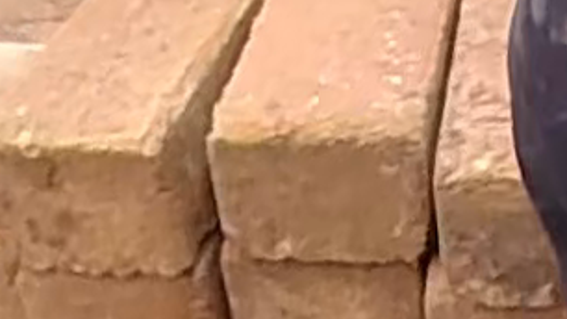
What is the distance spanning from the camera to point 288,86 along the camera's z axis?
2.086 feet

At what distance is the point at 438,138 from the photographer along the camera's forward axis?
0.60 meters

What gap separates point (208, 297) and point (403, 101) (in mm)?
153

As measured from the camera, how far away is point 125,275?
2.197 ft

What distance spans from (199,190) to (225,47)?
0.08 m

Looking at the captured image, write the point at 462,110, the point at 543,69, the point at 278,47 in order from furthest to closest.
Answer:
the point at 278,47, the point at 462,110, the point at 543,69

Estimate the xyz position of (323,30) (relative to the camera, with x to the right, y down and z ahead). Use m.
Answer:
(0.020, -0.066, 0.669)

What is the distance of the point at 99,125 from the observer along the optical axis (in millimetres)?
628

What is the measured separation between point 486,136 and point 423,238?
0.07 m

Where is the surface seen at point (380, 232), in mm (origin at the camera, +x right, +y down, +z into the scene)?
(46, 35, 625)

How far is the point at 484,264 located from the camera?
0.60 m

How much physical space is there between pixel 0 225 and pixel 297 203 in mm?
157

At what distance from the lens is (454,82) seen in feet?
2.06

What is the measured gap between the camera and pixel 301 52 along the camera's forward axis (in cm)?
65.2

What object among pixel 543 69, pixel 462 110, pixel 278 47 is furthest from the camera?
pixel 278 47

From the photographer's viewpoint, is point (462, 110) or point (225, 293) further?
point (225, 293)

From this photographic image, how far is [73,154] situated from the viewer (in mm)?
627

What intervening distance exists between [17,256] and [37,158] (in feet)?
0.23

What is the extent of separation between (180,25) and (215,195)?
11.2cm

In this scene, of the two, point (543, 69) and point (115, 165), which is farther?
point (115, 165)

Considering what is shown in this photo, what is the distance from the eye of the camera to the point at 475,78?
623mm

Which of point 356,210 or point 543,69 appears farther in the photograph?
point 356,210

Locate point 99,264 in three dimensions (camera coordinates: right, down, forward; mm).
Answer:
(-92, 52, 669)
